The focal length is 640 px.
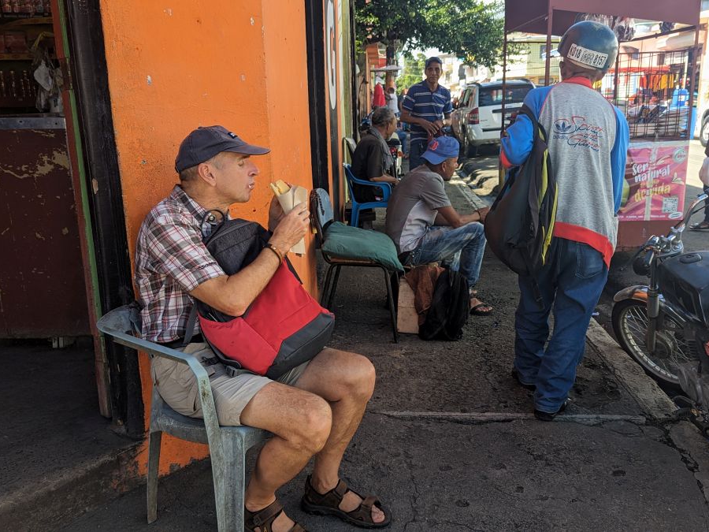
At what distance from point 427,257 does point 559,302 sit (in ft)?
4.70

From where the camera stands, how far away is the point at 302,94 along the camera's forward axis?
406 cm

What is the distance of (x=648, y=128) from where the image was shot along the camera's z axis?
18.0 feet

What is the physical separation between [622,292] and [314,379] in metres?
2.31

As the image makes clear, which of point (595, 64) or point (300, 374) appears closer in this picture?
point (300, 374)

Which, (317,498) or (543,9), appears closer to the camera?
(317,498)

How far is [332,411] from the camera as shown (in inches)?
89.6

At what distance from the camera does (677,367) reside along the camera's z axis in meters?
3.27

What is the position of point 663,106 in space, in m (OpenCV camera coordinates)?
(2.70, -1.39, 5.46)

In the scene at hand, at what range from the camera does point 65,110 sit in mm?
2391

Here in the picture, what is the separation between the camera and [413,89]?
7.99 m

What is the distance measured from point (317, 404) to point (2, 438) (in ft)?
4.47

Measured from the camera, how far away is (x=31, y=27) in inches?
155

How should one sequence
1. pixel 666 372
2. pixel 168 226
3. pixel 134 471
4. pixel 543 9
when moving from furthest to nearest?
1. pixel 543 9
2. pixel 666 372
3. pixel 134 471
4. pixel 168 226

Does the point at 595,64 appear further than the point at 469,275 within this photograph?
No

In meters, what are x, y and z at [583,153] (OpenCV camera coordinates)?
(1.03, -0.51, 2.84)

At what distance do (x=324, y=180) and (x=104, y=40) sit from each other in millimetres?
3085

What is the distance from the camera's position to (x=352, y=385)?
225 centimetres

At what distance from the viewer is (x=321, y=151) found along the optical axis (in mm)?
5249

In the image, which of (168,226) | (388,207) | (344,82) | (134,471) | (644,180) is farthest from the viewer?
(344,82)

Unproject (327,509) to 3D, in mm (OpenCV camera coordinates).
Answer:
(-98, 893, 2368)

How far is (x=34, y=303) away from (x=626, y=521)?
3.06m

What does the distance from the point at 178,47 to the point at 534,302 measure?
2002mm
